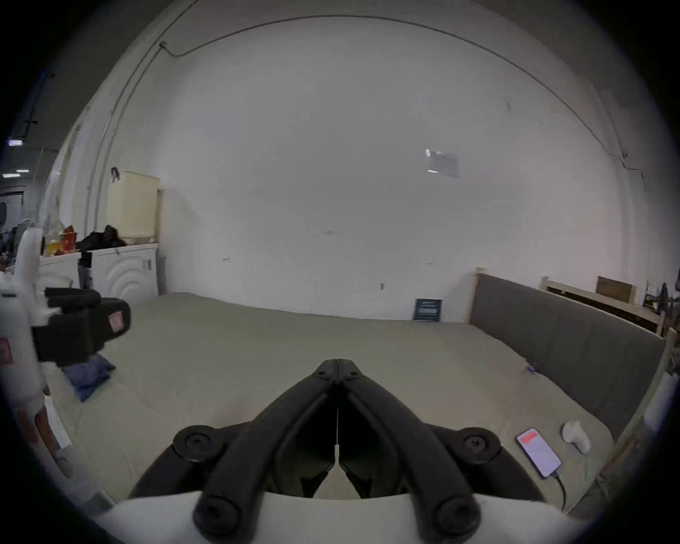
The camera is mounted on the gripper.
How far does the spot at [251, 261] lie from the point of view of this shot? Approx. 114.6cm.
What's the range from the camera to the spot at [224, 168]? Approx. 107.1cm.
Give the depth of the spot at [243, 127] relative to the camera. Approx. 102.5cm.
The spot at [452, 414] further away than the spot at [304, 197]? (yes/no) No.
The spot at [316, 232] — depth? Approx. 111.1cm.
depth from camera for the spot at [163, 251] Approx. 115.8cm.
